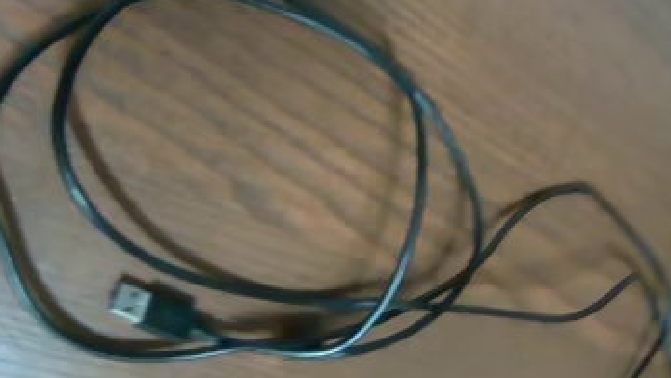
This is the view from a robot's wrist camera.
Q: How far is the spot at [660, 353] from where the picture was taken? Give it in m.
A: 0.435 m, roughly.
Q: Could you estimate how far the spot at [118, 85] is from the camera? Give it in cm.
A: Its depth is about 23.8 cm.
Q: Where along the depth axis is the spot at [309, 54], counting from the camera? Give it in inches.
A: Around 10.9 in.
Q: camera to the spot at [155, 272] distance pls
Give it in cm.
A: The camera is 25.2 cm from the spot at [155, 272].
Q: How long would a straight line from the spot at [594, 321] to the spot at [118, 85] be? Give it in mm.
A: The distance is about 318 mm.
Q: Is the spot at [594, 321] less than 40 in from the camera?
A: Yep
